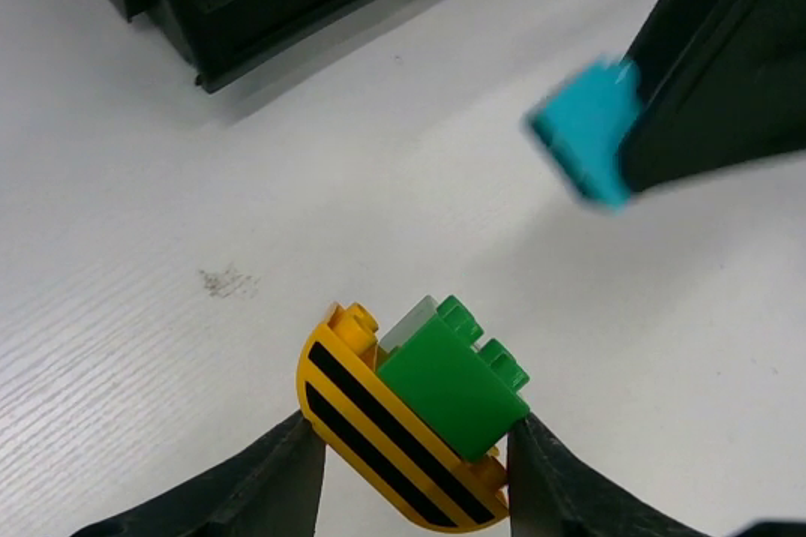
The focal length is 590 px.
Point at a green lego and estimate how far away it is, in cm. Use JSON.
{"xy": [463, 389], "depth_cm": 12.8}
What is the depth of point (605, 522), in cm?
7.9
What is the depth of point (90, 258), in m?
0.228
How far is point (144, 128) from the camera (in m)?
0.242
